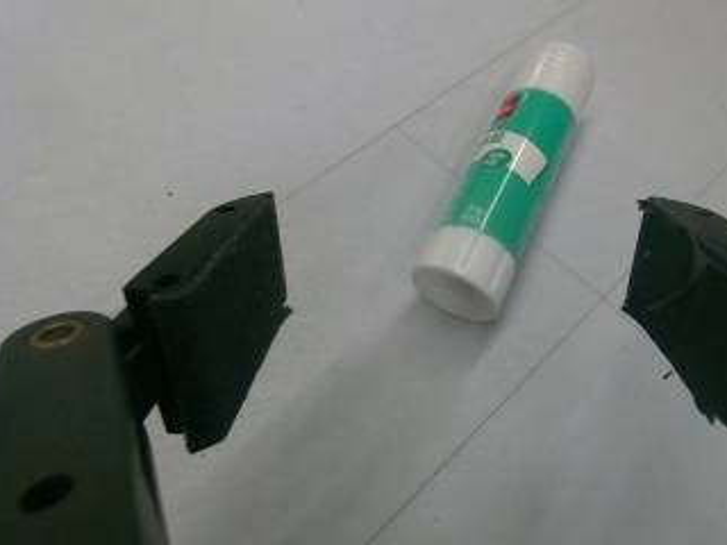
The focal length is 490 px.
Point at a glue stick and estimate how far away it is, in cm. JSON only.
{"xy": [462, 273], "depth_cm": 12.2}
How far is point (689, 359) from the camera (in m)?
0.087
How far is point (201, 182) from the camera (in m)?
0.161
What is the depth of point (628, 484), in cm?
12.1
